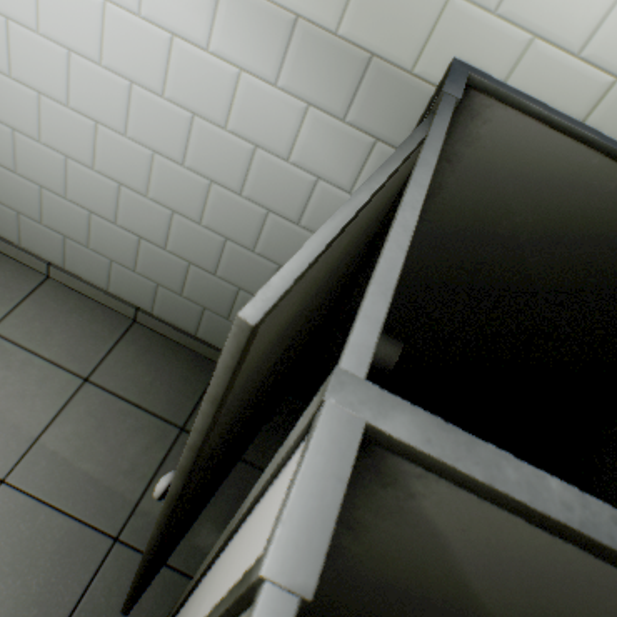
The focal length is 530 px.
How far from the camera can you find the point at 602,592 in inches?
28.1

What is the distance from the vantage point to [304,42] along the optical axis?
59.9 inches

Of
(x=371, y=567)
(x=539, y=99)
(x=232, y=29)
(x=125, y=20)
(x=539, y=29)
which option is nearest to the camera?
(x=371, y=567)

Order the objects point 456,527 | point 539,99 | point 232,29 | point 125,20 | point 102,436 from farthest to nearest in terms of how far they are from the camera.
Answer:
point 102,436 → point 125,20 → point 232,29 → point 539,99 → point 456,527

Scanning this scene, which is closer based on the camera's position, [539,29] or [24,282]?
[539,29]

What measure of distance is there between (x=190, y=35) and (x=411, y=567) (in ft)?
5.18

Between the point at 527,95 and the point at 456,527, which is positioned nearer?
the point at 456,527

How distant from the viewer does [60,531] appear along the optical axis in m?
2.28

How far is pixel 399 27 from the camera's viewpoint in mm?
1395

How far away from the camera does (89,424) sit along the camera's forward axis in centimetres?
252

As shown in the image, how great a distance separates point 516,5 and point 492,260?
787mm

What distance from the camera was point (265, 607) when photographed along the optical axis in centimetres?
50

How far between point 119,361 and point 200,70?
5.07 feet

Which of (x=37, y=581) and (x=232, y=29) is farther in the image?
(x=37, y=581)

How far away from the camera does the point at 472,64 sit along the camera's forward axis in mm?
1397

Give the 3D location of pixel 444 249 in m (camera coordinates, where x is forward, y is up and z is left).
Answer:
(1.76, 0.21, -0.46)

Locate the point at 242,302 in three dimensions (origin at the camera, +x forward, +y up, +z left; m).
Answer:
(2.50, 0.05, 0.29)

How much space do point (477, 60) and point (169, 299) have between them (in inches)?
72.2

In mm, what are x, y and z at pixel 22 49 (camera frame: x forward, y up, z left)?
(1909, 963, 1051)

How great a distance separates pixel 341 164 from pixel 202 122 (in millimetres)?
527

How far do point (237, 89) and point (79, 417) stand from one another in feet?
5.35

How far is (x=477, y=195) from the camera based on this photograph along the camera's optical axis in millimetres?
1577

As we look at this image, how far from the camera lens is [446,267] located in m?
1.82
